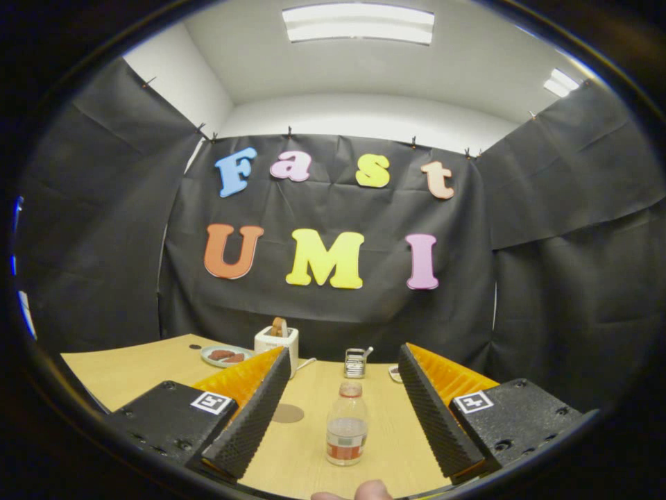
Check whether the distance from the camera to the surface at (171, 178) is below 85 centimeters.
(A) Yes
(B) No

(B) No

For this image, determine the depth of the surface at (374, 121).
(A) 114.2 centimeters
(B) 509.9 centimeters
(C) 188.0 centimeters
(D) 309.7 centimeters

(C) 188.0 centimeters

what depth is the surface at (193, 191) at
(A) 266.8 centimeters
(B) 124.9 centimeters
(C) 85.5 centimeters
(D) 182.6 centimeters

(B) 124.9 centimeters

